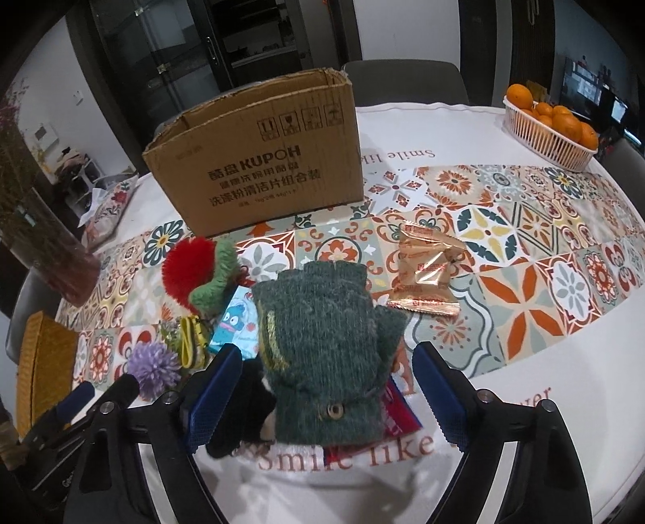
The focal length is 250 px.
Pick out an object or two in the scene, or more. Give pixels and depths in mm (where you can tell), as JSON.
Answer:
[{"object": "tabletop", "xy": [524, 398]}, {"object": "green knit glove", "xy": [323, 343], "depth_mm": 132}]

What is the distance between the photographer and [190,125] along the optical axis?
28.4cm

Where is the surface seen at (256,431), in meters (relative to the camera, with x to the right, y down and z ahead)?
(-0.045, 0.098, 0.132)

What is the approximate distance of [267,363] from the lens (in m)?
0.137

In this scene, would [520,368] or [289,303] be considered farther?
[520,368]

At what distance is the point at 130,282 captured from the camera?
1.005ft

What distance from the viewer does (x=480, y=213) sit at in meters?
0.262

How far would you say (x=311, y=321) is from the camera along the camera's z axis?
137 millimetres

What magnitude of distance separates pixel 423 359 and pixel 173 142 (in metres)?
0.273

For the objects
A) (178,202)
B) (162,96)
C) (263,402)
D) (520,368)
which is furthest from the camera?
(162,96)

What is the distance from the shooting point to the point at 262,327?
14.0 centimetres

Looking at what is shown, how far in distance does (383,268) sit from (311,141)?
0.146 metres

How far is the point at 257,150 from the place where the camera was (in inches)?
8.54

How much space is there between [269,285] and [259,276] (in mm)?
115

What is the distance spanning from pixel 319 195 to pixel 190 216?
16.3cm

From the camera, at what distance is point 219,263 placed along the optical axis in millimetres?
215

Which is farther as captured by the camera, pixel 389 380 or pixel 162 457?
pixel 389 380

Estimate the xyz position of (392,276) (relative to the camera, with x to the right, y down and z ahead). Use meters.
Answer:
(0.065, -0.001, 0.237)
